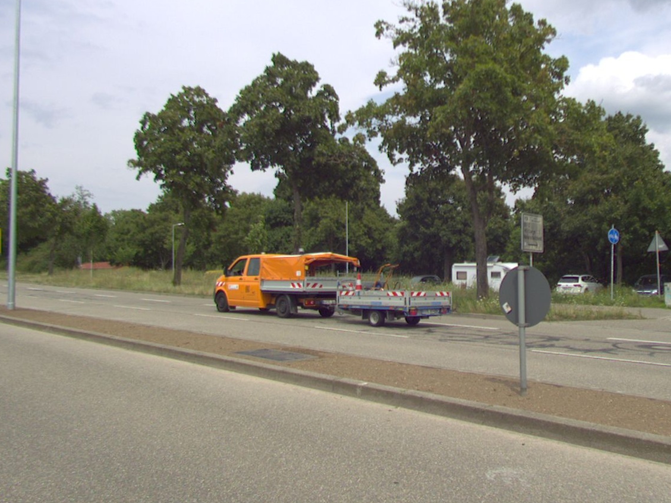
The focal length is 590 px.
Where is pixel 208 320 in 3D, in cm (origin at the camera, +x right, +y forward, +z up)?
(-364, 1796, -196)

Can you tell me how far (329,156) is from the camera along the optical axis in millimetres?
28155

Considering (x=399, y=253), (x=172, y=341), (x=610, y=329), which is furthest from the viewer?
(x=399, y=253)

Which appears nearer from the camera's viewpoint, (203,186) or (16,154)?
(16,154)

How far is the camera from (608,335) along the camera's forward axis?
14.2 m

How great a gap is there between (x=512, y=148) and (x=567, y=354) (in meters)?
10.8

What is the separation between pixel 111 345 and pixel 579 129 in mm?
16043

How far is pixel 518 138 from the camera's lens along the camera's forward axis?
19.0m

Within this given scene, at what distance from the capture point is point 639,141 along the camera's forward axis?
133 feet

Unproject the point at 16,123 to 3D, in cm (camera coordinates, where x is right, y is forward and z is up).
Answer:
(-909, 1835, 358)

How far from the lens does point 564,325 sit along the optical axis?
678 inches

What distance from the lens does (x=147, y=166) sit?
39.1 metres

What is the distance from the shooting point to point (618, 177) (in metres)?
34.2

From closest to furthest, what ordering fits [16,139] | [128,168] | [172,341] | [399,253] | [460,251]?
[172,341] → [16,139] → [128,168] → [460,251] → [399,253]

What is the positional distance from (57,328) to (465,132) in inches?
586

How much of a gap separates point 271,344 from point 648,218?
36.4 meters

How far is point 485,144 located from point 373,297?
31.9ft

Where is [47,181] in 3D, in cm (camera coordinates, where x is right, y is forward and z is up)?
(-2599, 5790, 622)

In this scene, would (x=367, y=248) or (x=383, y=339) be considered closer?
(x=383, y=339)

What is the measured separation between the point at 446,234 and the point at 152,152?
68.4 ft

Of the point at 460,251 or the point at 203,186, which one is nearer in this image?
the point at 203,186

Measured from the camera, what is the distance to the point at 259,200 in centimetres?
6903

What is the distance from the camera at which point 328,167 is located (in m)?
29.8
